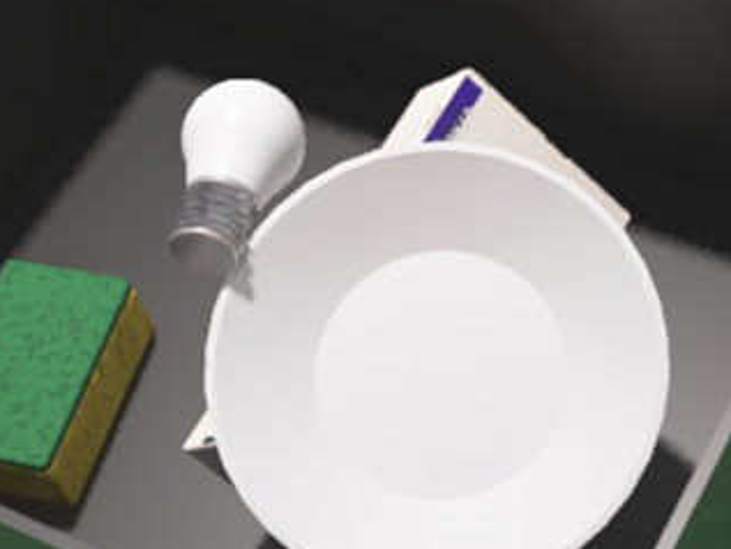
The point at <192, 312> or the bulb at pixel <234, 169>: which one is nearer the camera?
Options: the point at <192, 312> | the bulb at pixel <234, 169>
the bulb at pixel <234, 169>
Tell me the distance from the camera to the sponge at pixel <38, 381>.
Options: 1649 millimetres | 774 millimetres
774 millimetres
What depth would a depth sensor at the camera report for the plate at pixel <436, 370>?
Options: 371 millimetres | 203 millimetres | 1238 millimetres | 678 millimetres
678 millimetres
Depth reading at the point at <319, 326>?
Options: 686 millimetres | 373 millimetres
686 millimetres
